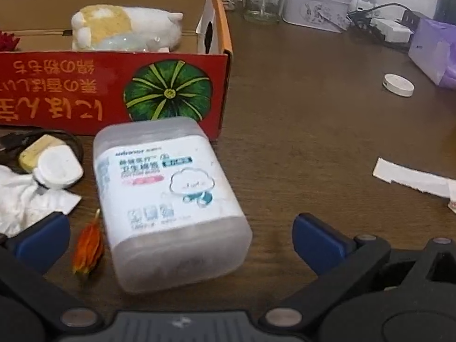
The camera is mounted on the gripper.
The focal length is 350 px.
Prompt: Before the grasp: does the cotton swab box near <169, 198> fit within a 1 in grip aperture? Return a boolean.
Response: false

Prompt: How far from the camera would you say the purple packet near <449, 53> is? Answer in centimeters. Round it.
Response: around 36 cm

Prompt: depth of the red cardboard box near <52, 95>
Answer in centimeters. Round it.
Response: around 24 cm

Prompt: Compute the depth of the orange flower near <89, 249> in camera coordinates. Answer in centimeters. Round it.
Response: around 16 cm

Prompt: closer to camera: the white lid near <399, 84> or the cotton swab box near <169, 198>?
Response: the cotton swab box

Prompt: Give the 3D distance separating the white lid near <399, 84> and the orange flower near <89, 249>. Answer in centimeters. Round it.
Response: around 38 cm

